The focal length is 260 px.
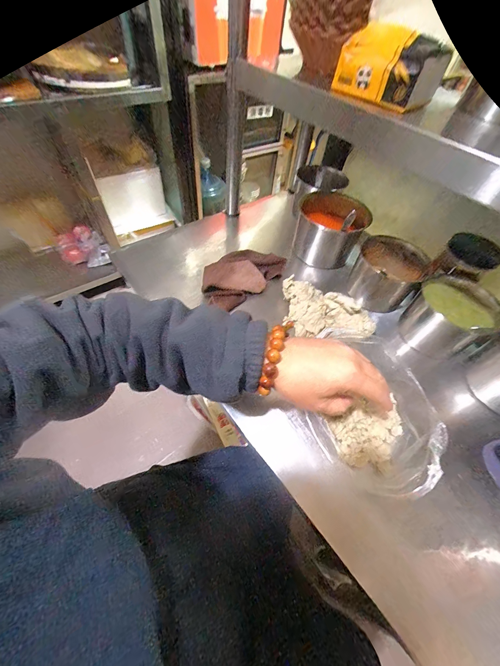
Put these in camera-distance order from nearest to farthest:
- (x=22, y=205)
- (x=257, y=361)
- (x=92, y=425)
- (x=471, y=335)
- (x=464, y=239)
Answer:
1. (x=257, y=361)
2. (x=471, y=335)
3. (x=464, y=239)
4. (x=92, y=425)
5. (x=22, y=205)

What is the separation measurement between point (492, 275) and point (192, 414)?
3.553 ft

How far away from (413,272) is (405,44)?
13.60 inches

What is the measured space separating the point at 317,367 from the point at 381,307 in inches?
13.19

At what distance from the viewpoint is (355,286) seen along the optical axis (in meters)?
0.563

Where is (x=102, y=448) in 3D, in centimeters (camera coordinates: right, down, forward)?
(-61.1, 48.1, 108.9)

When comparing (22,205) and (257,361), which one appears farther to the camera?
(22,205)

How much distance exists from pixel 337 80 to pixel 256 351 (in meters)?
0.413

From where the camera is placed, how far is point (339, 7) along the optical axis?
38.9 cm

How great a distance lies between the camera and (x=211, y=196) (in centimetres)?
170.3

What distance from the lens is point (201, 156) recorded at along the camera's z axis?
1431 millimetres

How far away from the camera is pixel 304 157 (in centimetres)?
72.6

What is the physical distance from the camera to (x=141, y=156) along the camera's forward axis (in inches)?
51.15

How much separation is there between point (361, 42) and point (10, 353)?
0.547 metres

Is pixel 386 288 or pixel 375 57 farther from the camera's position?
pixel 386 288

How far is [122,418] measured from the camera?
111.6cm

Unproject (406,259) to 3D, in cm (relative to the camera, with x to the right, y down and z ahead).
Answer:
(31.8, -14.9, 53.3)

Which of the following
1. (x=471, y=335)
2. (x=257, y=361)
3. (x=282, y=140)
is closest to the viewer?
(x=257, y=361)

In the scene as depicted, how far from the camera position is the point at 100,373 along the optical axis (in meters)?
0.296

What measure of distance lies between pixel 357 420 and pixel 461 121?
0.488 m

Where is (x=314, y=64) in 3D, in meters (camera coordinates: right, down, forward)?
(0.114, -0.474, 0.463)

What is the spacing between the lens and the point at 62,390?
0.879ft

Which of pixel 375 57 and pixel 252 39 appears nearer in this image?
pixel 375 57
